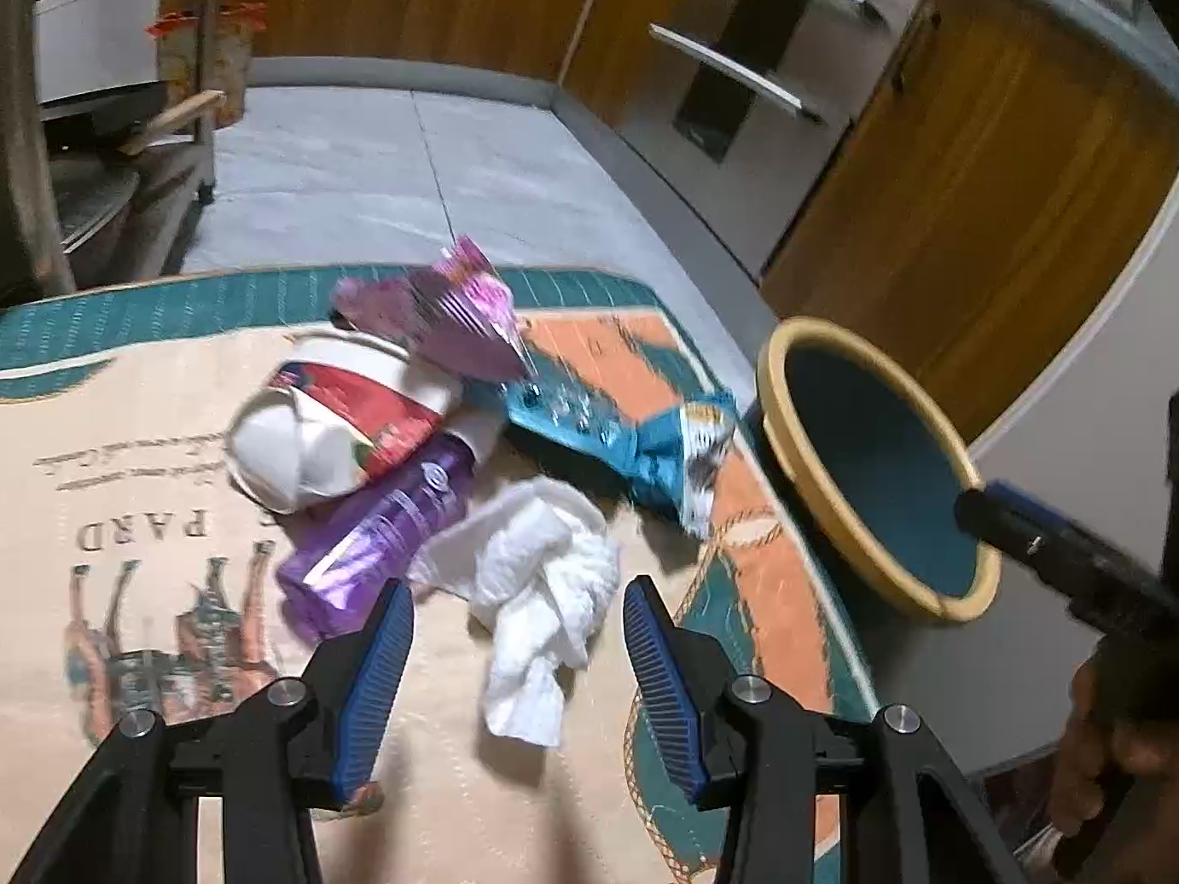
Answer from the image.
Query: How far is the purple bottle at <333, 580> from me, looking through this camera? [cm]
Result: 16.2
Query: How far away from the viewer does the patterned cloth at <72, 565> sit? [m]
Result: 0.154
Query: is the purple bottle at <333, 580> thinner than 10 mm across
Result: No
